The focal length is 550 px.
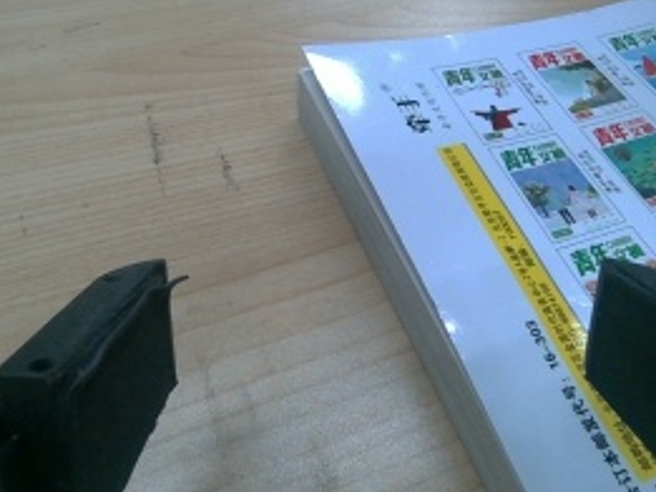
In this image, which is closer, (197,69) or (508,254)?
(508,254)

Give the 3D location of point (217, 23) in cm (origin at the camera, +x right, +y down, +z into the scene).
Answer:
(-4.5, -9.0, 22.2)

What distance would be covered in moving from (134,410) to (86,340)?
0.016 meters

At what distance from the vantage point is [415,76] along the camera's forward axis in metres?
0.172

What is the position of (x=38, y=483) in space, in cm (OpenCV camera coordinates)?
(-3.5, 2.8, 6.4)

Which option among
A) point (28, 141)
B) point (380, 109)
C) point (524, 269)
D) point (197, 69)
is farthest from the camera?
point (197, 69)

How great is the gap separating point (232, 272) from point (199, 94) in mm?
77

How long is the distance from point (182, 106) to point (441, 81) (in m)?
0.090

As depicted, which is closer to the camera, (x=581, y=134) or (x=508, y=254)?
(x=508, y=254)

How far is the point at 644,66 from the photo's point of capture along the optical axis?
186 millimetres

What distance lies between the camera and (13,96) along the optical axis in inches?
7.66

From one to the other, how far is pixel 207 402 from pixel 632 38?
7.36 inches

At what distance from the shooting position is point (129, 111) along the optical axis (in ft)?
0.630

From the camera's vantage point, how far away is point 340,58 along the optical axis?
6.79 inches

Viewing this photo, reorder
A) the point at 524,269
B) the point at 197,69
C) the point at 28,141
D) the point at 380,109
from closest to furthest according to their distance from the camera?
the point at 524,269
the point at 380,109
the point at 28,141
the point at 197,69

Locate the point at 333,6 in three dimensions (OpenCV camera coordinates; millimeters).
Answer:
(2, -101, 231)

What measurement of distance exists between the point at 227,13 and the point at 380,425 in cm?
17.6

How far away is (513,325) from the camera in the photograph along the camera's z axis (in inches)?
5.05

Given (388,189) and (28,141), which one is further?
(28,141)

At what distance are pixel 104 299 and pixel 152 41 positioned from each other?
0.543ft

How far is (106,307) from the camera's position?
0.077 m

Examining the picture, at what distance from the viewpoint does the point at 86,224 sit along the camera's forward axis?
0.164 m

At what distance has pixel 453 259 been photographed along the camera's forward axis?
136 mm
